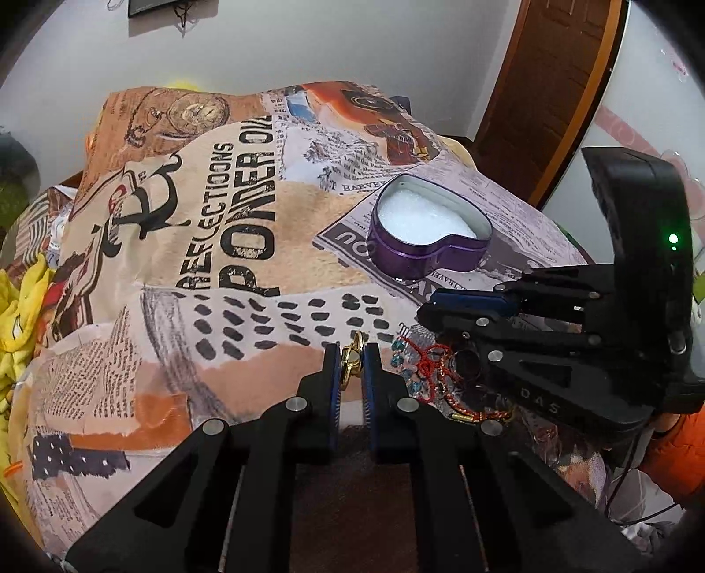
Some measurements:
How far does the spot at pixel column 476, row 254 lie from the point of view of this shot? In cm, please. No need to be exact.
Around 19 cm.
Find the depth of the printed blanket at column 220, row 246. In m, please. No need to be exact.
0.17 m, roughly.
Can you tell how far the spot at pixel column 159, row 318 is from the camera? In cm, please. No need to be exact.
11 cm, roughly.
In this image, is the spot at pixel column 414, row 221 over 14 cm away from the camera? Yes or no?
Yes
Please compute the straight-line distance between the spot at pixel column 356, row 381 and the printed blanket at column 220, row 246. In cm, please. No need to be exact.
Looks like 13 cm.
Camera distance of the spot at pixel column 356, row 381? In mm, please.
It's roughly 124 mm from the lens.
